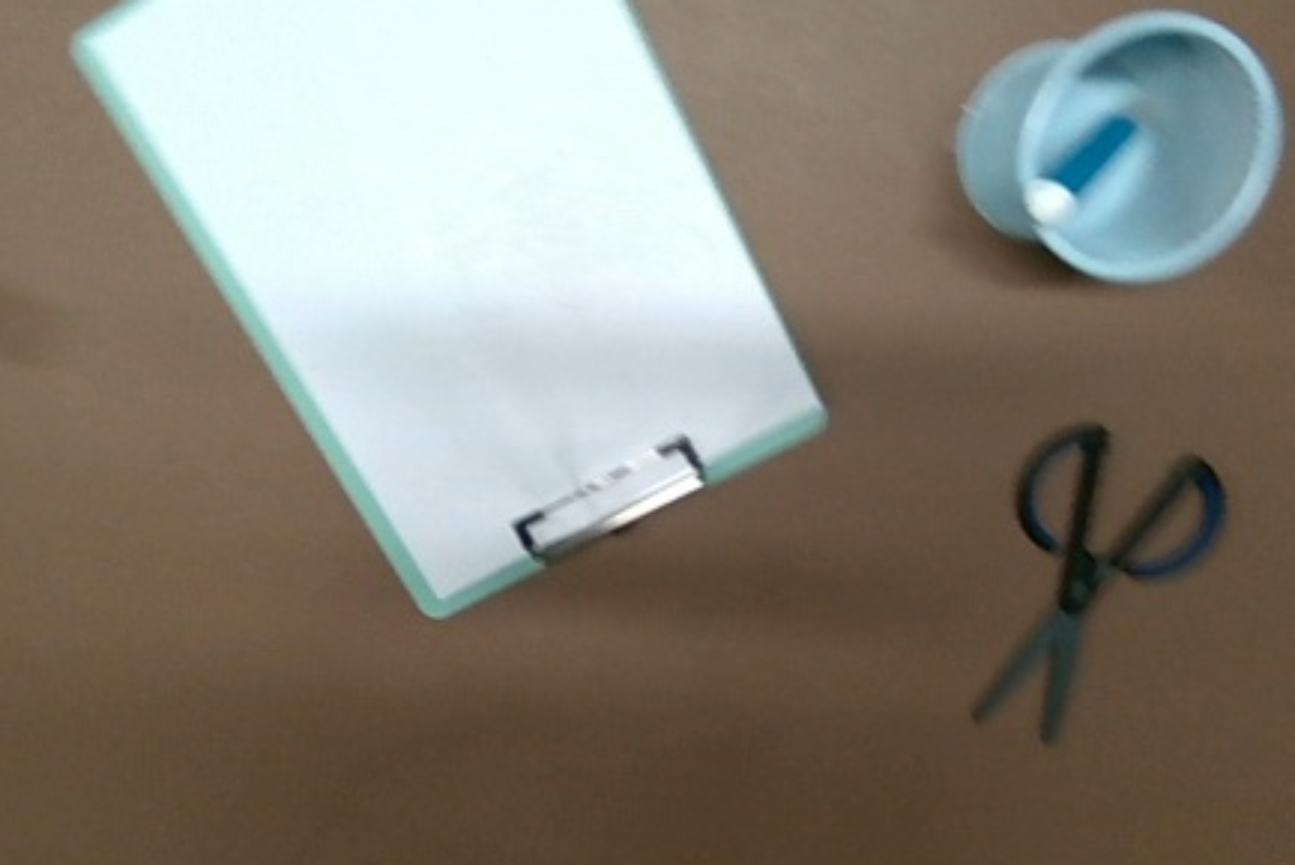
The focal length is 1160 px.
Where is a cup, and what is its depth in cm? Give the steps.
Location: (1245, 148)
Endpoints: (974, 203), (1281, 104)
Apparent span = sqrt((1281 - 974)^2 + (203 - 104)^2) = 323 px
Real span ≈ 11.6 cm
Distance from the camera = focal length * real span / apparent span = 1160 * 11.6 / 323 = 41.7 cm
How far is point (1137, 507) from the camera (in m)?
0.553
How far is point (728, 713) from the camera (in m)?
0.599
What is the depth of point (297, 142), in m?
0.514
